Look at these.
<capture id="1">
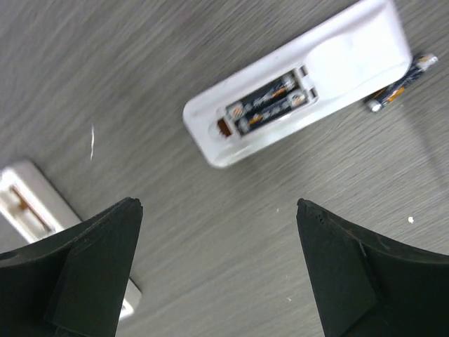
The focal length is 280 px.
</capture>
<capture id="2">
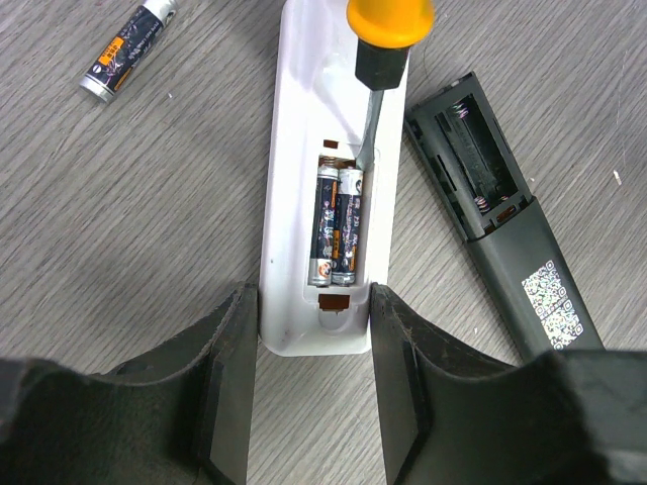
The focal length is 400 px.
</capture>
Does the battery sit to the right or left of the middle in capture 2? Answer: left
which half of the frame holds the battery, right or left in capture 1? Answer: right
